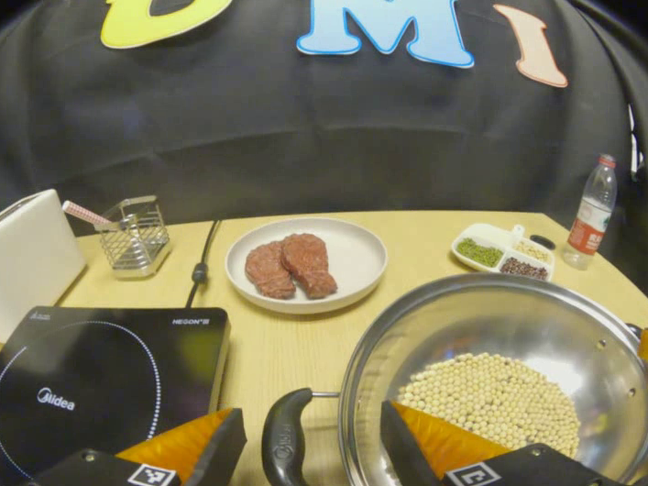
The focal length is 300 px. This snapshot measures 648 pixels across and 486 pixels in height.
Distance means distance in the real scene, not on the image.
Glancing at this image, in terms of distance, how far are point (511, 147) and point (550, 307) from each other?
1.787ft

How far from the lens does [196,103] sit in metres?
0.468

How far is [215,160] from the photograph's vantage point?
541 millimetres

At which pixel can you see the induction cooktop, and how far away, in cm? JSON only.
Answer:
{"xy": [94, 383], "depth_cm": 15.9}

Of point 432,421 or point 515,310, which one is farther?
point 515,310

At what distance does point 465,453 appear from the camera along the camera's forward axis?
0.077m

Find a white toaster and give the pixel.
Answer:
(12, 260)

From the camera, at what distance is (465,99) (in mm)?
518

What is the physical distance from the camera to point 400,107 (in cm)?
52.7

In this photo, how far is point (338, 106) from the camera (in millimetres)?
520

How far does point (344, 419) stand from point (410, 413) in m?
0.038

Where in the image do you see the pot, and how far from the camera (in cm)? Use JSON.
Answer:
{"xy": [507, 373], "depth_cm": 21.3}

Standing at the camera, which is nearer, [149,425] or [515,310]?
[149,425]

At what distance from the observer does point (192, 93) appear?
0.455m

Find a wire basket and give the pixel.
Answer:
[135,232]

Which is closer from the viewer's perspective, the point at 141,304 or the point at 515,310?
the point at 515,310

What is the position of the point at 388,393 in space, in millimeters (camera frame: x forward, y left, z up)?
(200, -52, -134)

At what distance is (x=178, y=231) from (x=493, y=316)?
21.88 inches

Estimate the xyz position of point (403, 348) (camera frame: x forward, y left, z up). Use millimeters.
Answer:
(220, -67, -97)

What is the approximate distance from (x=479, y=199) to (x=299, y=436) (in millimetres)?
695

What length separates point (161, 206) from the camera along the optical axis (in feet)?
1.868
